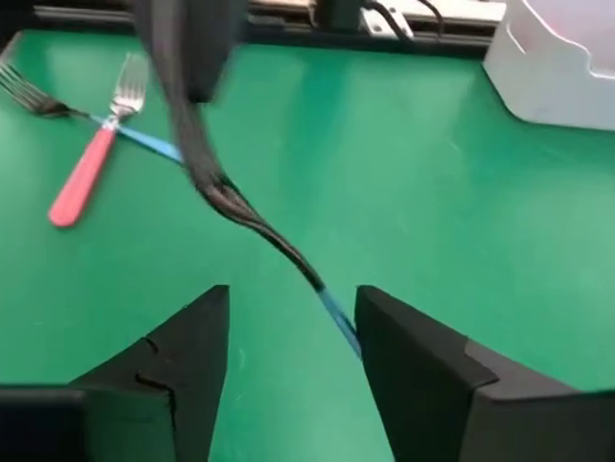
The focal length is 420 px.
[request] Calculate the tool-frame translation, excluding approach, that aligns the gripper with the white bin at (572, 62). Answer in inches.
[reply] To line the gripper up with the white bin at (572, 62) in its own frame, it should move 10.6 inches to the right and 2.7 inches up.
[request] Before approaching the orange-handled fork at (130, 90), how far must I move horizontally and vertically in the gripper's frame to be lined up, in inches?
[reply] The gripper should go 5.3 inches to the left and 1.7 inches up.
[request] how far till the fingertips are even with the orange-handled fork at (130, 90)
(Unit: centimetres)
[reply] About 33.5 centimetres, forward only.
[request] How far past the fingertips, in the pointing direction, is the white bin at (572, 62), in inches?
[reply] The white bin at (572, 62): 11.7 inches.
